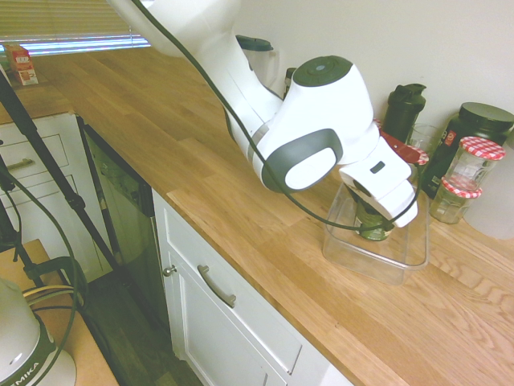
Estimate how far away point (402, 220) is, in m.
0.455
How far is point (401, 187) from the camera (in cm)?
43.2
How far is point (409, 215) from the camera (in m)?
0.453
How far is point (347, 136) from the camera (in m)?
0.393
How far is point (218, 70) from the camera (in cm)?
39.2
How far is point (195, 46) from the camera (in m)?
0.272
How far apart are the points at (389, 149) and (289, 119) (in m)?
0.161
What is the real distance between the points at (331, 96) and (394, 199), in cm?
17.6
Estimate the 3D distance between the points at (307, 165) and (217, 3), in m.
0.200
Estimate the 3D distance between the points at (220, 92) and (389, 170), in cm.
24.9
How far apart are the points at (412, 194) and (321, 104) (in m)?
0.190
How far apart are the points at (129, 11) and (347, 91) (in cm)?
23.1
